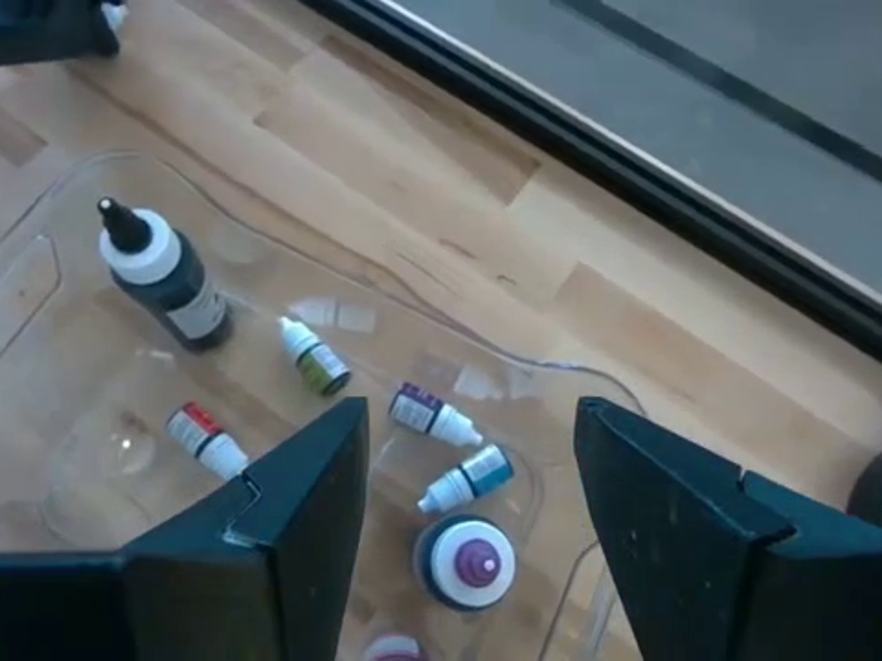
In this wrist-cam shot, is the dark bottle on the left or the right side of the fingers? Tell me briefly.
Hmm, left.

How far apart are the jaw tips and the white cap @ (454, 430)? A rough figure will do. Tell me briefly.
About 20 cm from the white cap @ (454, 430).

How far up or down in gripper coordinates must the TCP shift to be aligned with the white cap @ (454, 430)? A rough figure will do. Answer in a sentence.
It's 10 cm down.

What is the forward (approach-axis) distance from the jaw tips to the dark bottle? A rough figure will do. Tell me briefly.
Estimated 14 cm.

